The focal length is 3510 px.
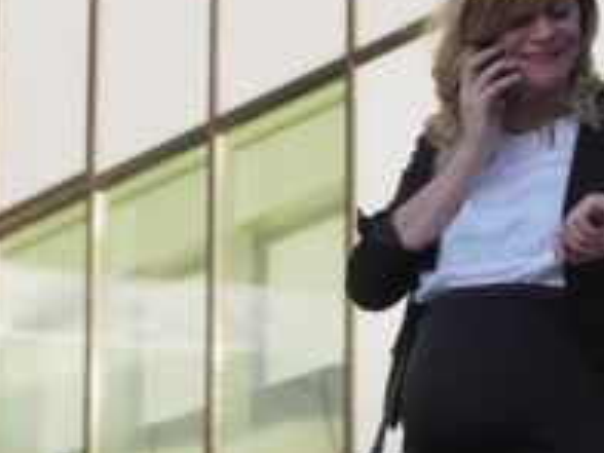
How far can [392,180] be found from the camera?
11.8 m

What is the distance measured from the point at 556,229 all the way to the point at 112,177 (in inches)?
390

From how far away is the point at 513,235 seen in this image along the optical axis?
456 cm

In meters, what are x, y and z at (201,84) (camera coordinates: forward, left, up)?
(13.58, 0.39, 0.55)

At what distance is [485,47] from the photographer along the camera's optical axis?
14.8 feet

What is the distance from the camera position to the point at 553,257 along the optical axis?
4.52m

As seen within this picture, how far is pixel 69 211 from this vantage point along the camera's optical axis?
48.5 ft

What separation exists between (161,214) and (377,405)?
2.36 metres

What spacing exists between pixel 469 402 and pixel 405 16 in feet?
24.8

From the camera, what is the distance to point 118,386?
14202mm

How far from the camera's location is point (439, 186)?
453 centimetres

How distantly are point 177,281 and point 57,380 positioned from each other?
4.17ft

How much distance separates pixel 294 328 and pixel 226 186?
3.12 feet

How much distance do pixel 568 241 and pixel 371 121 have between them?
7.66m

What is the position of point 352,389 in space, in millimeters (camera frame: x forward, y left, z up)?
(11982, -174, -558)

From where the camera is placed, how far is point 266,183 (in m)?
12.9

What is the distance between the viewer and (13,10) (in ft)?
50.7

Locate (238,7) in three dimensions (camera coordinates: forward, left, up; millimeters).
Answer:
(13311, 239, 828)
